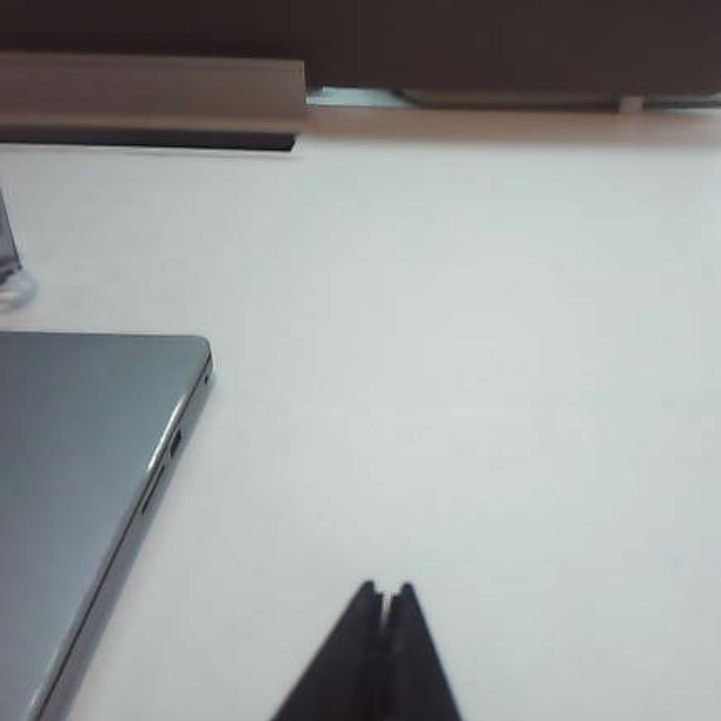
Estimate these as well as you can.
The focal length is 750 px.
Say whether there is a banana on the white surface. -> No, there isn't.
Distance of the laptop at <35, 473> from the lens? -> 0.282 metres
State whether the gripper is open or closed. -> The gripper is closed, or very nearly so.
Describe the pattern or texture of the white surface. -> Plain and smooth
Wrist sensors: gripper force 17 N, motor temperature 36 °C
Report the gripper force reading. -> 17 N
